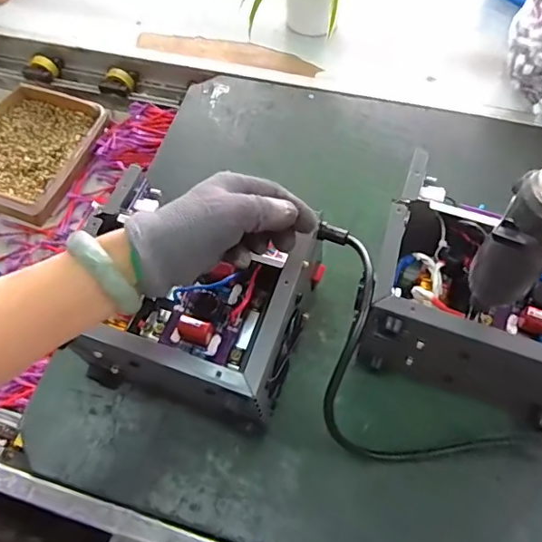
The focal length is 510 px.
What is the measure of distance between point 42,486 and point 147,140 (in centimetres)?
50.4

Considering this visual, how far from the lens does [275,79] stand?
78.8 centimetres

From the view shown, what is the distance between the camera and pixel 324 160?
27.05 inches

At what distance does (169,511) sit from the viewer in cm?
51.7

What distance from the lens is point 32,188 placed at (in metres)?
0.772

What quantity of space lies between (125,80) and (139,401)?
54.0cm

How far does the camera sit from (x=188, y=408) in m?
0.568

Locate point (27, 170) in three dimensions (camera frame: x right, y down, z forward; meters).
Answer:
(-0.382, -0.161, 0.786)

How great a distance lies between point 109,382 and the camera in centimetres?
57.5

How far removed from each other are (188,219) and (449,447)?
36.2 centimetres

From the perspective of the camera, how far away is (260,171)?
683 mm

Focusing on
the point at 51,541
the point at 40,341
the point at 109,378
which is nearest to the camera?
the point at 40,341

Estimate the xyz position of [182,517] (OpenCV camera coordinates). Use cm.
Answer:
(-8.4, 23.0, 51.3)

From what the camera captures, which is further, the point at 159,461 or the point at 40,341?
the point at 159,461

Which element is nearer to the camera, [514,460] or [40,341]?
[40,341]

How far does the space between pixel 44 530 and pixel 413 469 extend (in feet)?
3.100

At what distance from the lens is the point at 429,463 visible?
0.529m

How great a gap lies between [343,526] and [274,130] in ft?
1.644

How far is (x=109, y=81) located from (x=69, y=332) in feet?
2.013

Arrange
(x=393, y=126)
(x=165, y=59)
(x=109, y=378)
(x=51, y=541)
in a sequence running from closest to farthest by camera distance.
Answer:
(x=109, y=378)
(x=393, y=126)
(x=165, y=59)
(x=51, y=541)

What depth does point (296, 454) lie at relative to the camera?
0.535 meters

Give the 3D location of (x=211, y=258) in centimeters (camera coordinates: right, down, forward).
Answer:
(-4.6, -1.2, 39.0)

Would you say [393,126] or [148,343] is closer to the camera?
[148,343]
